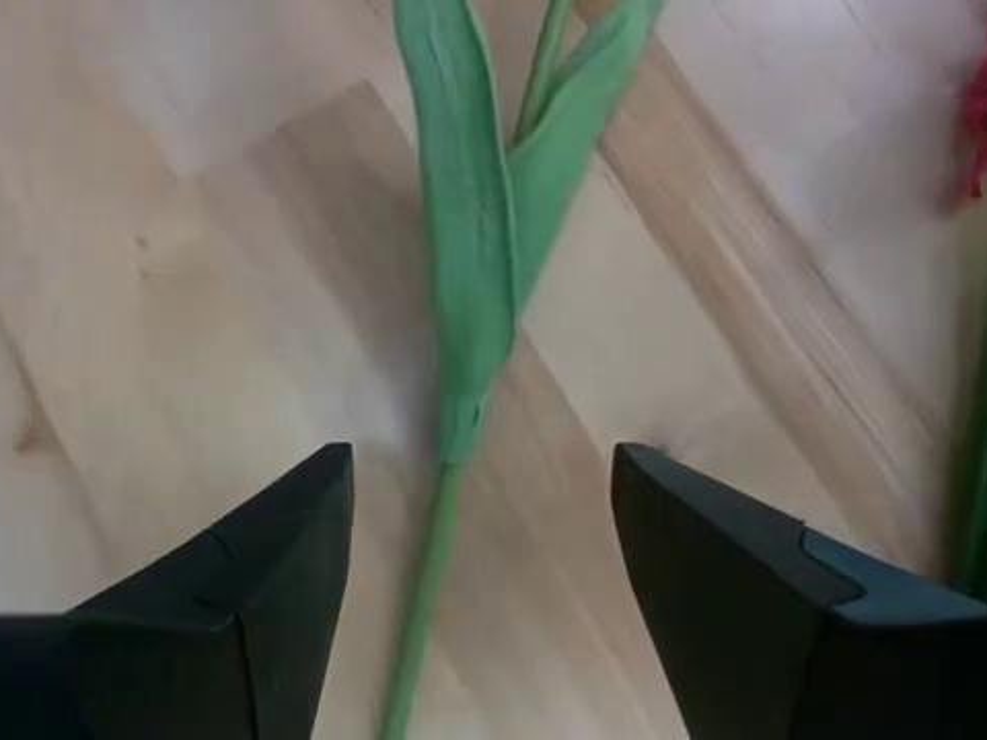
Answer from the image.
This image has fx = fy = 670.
The arm's lateral step to align the jaws with the green stem at (436, 547) is one centimetre left.
The distance between the lens and the green stem at (436, 547) is twelve centimetres.
